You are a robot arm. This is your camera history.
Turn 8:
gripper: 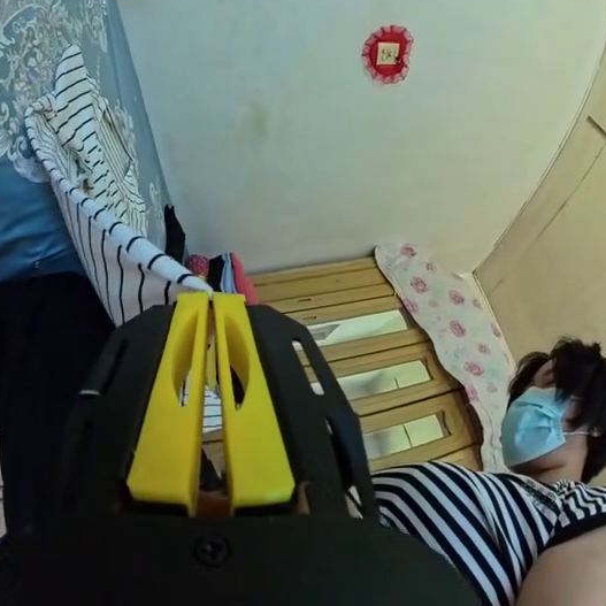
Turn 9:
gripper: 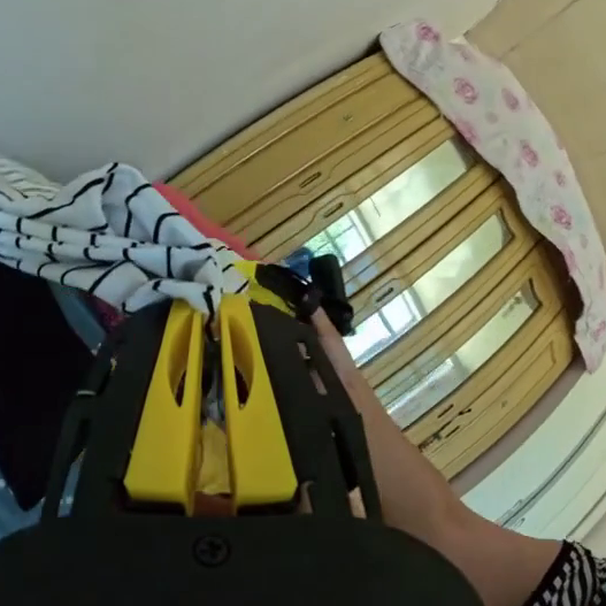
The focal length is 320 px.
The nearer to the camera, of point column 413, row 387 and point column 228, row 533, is point column 228, row 533.
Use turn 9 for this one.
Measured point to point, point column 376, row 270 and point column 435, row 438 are 0.79 m apart.
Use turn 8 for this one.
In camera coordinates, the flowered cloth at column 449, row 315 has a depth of 2.38 m.
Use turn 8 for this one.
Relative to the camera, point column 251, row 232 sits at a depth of 2.05 m.
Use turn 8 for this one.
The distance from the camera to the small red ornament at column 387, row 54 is 1.25 m.
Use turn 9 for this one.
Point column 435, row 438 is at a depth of 1.33 m.
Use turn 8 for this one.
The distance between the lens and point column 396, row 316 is 2.40 m.
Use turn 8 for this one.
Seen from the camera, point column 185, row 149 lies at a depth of 1.38 m.
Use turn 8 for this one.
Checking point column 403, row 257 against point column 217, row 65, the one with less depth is point column 217, row 65.
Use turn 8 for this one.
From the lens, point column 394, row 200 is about 2.16 m away.
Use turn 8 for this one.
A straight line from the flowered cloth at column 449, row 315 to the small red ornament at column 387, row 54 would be 1.78 m long.
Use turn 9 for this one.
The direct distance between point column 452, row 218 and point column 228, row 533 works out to 1.36 m.
